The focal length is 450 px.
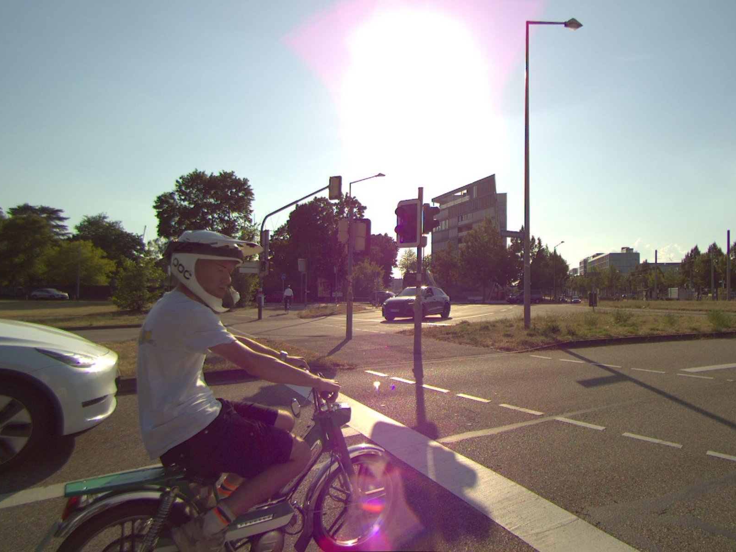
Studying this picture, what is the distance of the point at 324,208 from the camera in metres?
68.3

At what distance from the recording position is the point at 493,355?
908cm

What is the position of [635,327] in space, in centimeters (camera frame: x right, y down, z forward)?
(763, 141, 1247)

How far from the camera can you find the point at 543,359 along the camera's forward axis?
838 centimetres

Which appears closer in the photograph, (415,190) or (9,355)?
(9,355)

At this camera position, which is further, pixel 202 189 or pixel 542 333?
pixel 202 189

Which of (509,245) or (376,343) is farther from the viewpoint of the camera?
(509,245)

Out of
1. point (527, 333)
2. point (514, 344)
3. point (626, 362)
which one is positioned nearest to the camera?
point (626, 362)

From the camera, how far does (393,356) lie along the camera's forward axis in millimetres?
8908

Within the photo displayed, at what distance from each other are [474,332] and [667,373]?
220 inches

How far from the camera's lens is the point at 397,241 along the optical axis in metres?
9.80

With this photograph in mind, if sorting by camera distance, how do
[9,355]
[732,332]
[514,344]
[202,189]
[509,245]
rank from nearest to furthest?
[9,355], [514,344], [732,332], [202,189], [509,245]

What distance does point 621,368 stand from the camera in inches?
300

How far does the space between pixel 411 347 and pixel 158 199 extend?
7042cm

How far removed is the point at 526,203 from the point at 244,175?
67.1 metres

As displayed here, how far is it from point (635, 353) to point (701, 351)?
1643 millimetres

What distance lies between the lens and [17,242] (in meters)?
71.1

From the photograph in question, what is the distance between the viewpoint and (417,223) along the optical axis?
9750mm

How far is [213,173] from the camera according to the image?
7299cm

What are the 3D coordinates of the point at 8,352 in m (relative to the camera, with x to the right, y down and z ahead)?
(-2.71, 0.55, 3.60)

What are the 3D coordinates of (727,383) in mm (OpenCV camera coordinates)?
(5408, 1549, 6476)

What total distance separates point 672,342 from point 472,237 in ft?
202

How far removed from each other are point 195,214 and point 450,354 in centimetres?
6625
